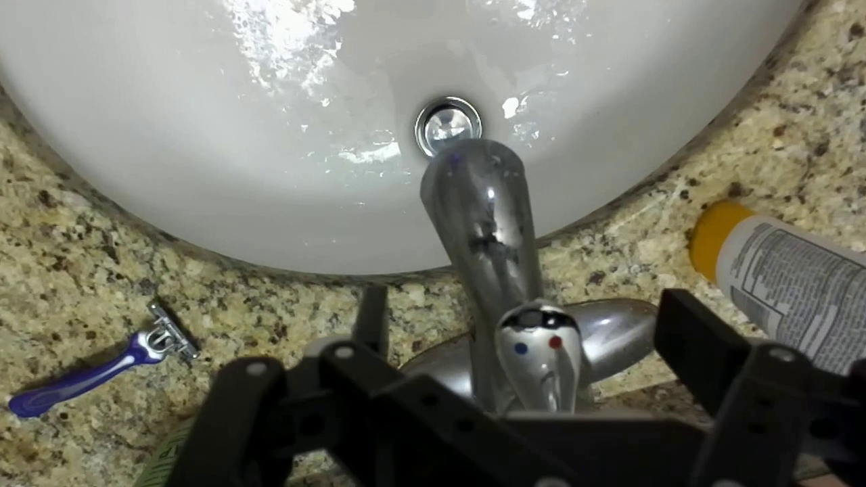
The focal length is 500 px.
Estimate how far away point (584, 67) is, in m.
0.242
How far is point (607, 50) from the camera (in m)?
0.239
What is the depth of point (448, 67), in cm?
24.0
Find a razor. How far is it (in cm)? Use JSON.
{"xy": [88, 379], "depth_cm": 26.9}
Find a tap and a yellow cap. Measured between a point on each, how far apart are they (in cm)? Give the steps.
Tap: pixel (489, 217), depth ≈ 18.8 cm
Yellow cap: pixel (714, 237), depth ≈ 24.6 cm
Offset across the image ≈ 11.8 cm
Depth offset = 24.6 - 18.8 = 5.8 cm
Total distance = sqrt(offset across the image^2 + depth offset^2) = sqrt(11.8^2 + 5.8^2) = 13.1 cm
